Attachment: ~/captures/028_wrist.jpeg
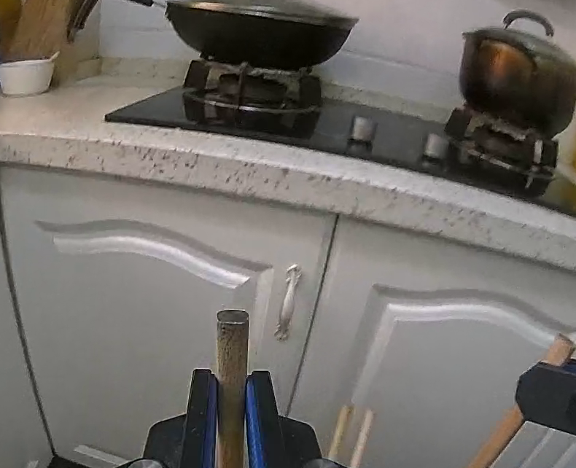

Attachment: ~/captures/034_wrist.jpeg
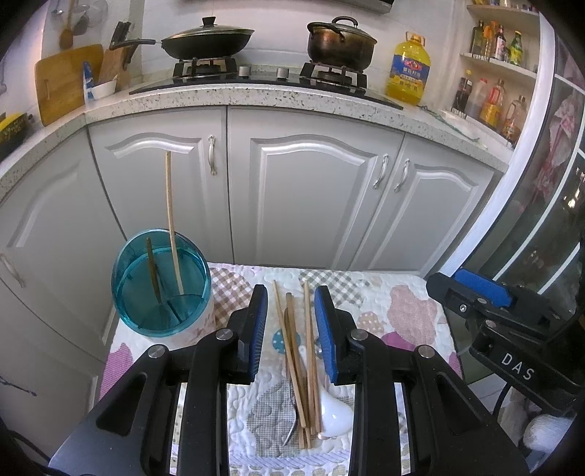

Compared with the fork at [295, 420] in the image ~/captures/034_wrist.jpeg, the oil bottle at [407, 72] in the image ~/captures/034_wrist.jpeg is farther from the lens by 42.5 centimetres.
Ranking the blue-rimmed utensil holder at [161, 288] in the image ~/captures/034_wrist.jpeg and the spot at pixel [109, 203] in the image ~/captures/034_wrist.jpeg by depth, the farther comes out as the spot at pixel [109, 203] in the image ~/captures/034_wrist.jpeg.
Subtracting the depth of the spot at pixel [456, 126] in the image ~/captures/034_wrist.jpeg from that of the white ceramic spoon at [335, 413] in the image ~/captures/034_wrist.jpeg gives -30.7 centimetres.
